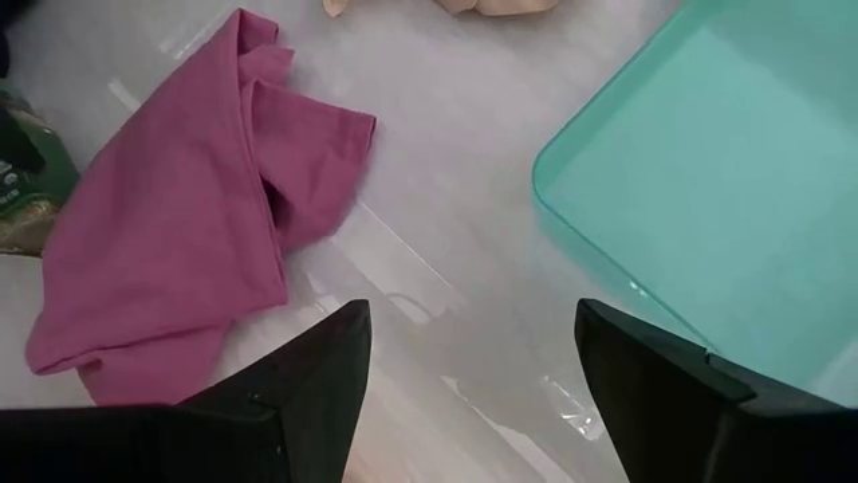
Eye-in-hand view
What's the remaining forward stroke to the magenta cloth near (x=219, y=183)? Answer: 15.5 centimeters
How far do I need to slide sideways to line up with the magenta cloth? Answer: left by 13.8 centimeters
